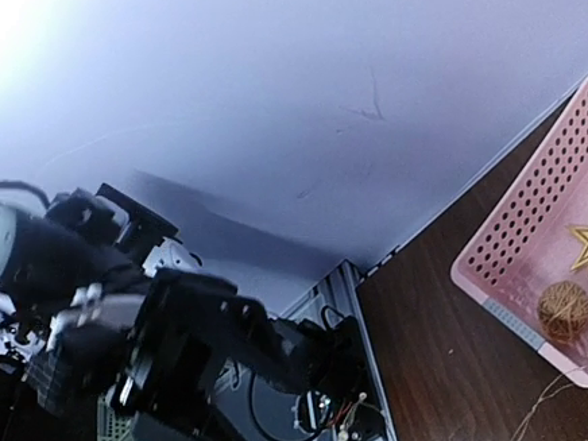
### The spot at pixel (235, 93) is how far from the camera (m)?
0.580 metres

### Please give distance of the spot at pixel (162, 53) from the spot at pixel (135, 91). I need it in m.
0.062 metres

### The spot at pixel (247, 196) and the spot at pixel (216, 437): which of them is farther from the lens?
the spot at pixel (247, 196)

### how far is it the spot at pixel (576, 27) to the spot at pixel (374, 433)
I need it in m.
0.631 metres

